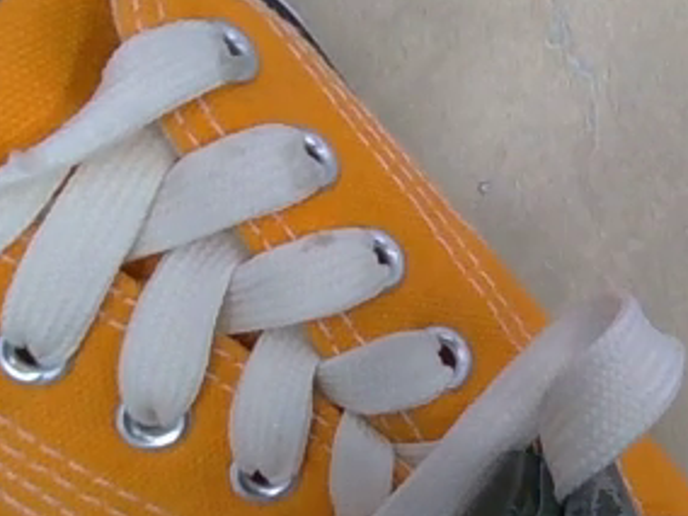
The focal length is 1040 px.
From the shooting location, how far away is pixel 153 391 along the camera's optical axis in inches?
5.62

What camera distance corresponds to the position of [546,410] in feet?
0.41

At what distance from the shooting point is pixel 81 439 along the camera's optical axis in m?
0.15

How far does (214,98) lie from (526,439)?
2.35 inches

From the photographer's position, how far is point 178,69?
0.458ft

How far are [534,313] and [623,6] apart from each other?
8.9 cm

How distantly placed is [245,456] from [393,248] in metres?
0.03

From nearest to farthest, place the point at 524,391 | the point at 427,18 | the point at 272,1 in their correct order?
the point at 524,391 → the point at 272,1 → the point at 427,18

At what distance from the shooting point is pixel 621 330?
4.77 inches

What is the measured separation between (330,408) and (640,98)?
4.40 inches

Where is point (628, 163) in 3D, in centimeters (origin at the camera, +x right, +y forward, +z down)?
(6.0, 21.5, -2.0)

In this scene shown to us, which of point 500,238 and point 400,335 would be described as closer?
point 400,335

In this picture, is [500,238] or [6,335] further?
[500,238]

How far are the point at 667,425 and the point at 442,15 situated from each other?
0.318ft

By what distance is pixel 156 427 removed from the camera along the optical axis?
14.5cm

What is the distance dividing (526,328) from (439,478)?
1.27 inches

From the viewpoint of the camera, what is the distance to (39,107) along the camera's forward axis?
0.14 meters

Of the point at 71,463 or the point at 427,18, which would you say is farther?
the point at 427,18

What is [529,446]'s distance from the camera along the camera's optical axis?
0.427 ft

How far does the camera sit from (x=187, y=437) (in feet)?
0.48

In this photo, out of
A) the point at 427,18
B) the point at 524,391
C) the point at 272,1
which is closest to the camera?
the point at 524,391

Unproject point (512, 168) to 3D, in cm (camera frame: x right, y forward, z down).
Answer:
(3.4, 20.7, -1.8)

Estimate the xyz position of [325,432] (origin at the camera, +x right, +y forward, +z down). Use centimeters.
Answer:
(-0.2, 14.2, 2.3)
